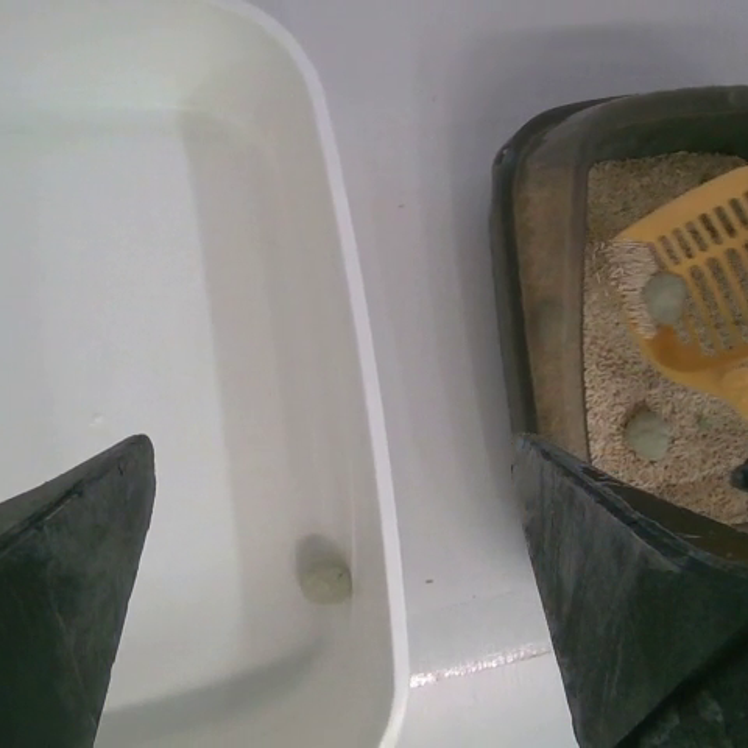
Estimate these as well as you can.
Operator: Is the scoop at column 733, row 237 right or left of the gripper's fingertips from this viewpoint?
(A) left
(B) right
Robot: (B)
Operator: Which way across the photo must the scoop at column 733, row 237 be dragged so that it reaches the white tub at column 95, row 229? Choose right or left.
(A) right
(B) left
Robot: (B)
